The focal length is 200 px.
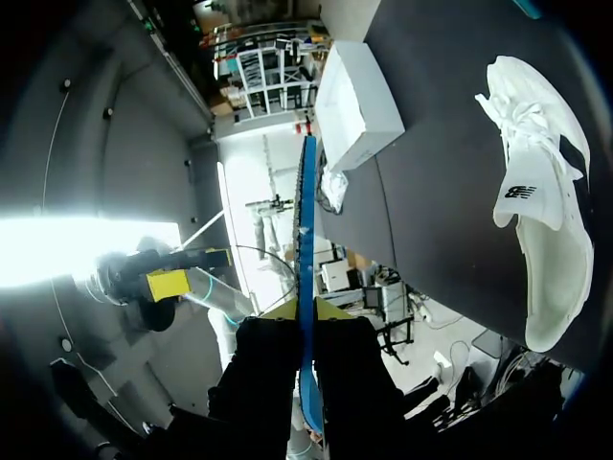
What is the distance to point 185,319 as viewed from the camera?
8.052 feet

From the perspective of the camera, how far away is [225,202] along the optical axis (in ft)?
14.623

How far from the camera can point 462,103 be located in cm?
20.0

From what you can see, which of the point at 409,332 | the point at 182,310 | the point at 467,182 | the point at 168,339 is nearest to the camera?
the point at 467,182

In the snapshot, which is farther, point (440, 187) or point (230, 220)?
point (230, 220)

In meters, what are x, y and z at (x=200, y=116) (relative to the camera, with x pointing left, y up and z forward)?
(2.539, 2.593, 3.794)

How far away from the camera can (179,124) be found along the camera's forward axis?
340.7 cm

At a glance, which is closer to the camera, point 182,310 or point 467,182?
point 467,182

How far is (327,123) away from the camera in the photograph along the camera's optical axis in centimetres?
67.9

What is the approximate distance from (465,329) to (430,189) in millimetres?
1360

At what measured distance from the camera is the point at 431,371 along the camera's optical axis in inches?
53.93

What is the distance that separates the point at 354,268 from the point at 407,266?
216.3 cm

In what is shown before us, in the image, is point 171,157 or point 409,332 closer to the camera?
point 409,332

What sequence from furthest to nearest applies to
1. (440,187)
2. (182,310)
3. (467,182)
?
1. (182,310)
2. (440,187)
3. (467,182)

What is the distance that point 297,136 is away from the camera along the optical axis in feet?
15.326

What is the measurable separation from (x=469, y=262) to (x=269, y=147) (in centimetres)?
478.2

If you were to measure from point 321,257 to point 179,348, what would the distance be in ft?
11.728

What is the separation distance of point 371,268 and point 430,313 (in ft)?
3.094

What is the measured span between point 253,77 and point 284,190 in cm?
240.9

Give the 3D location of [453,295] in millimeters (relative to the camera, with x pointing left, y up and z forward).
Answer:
(-295, -141, 317)

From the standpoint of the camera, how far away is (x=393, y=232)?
55.9 cm

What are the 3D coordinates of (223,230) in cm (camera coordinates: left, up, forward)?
(198.5, -9.7, 448.5)

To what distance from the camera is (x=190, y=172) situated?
420.8 cm
